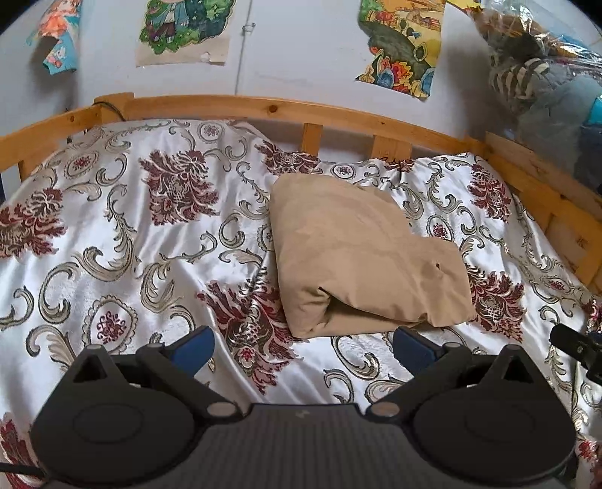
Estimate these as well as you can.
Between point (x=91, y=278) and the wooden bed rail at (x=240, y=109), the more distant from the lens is the wooden bed rail at (x=240, y=109).
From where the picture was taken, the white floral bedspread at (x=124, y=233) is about 31.5 centimetres away.
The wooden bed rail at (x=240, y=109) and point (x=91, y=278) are 53.1 centimetres apart.
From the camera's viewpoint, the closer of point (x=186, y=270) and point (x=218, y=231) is point (x=186, y=270).
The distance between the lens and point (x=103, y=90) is 52.2 centimetres.
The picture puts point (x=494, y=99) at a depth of 61.7 centimetres.
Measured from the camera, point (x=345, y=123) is 64.4 centimetres away.
